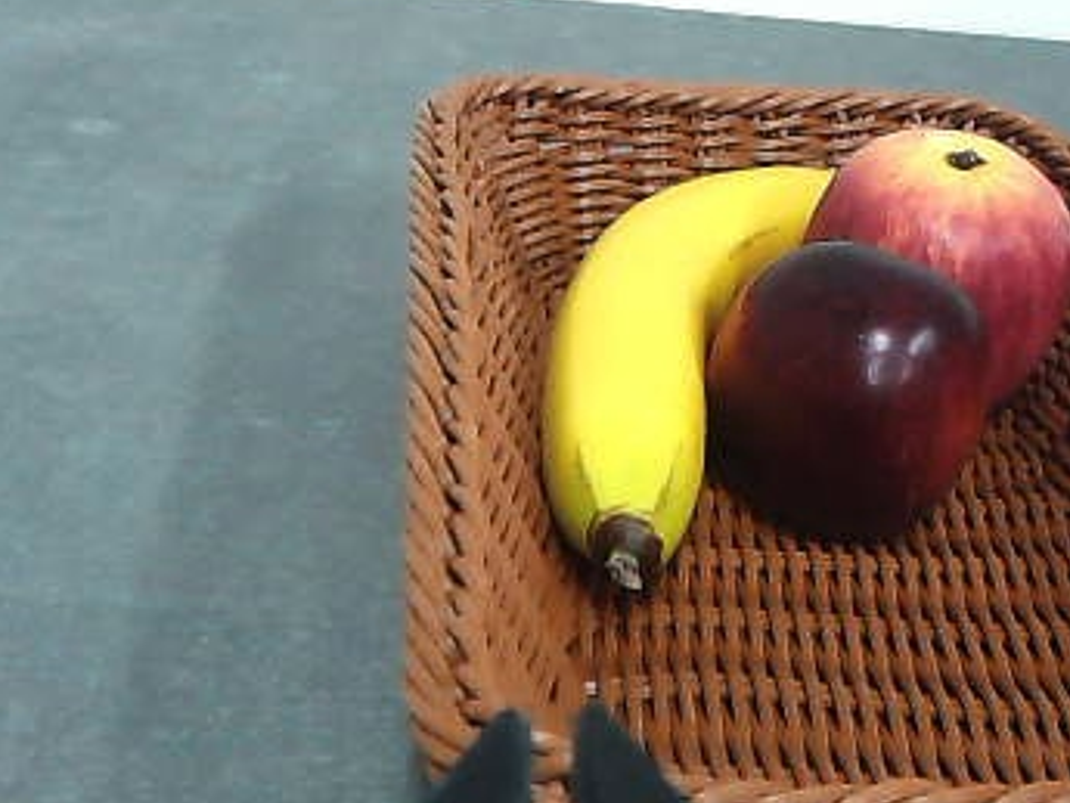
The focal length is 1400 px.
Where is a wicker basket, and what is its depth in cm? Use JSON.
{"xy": [466, 565], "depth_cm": 23.3}
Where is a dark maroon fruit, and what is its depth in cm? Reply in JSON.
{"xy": [848, 385], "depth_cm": 30.6}
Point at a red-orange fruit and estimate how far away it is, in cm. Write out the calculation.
Position in the image: (959, 224)
Edges: (862, 149), (1058, 325)
Span in the image = √((1058 − 862)² + (325 − 149)²) = 263 px
Physical span ≈ 6.7 cm
Depth = focal length × physical span / span in the image = 1400 × 6.7 / 263 = 35.7 cm
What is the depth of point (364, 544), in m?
0.338
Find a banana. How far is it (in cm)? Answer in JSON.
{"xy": [643, 348], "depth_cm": 32.1}
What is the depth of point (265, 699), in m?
0.292
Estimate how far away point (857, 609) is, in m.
0.321
